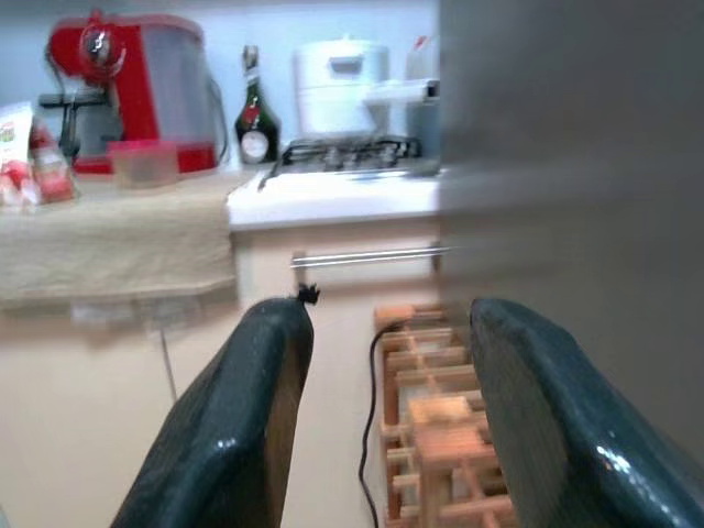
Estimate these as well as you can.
(1) Identify the one closer to the camera: the white pot at 337,83 or point 389,274.
Solution: point 389,274
(2) Give an estimate of the distance between the dark bottle at 254,110 and the red coffee machine at 127,95. A rough figure will do. Say it as you would aloud.
Solution: two hundred thirty-six millimetres
(3) At what distance from the camera does the dark bottle at 254,110 appear? A rough figure will do. Say it as you would aloud.
Solution: nine hundred twenty-three millimetres
(4) Estimate how far from the lens the red coffee machine at 127,95 is. A rough figure will do. Say it as you would aloud.
Solution: eight hundred twenty-six millimetres
(5) Is point 414,74 nearer to the camera than point 276,331, or the other way round?
Solution: point 276,331
(6) Of point 442,307 and point 100,95, which is a longer way from the camera?
Solution: point 100,95
(7) From where this photo was taken, how far away is point 259,34? A rough figure will do. Say it as you would aloud.
Solution: nine hundred twenty-one millimetres
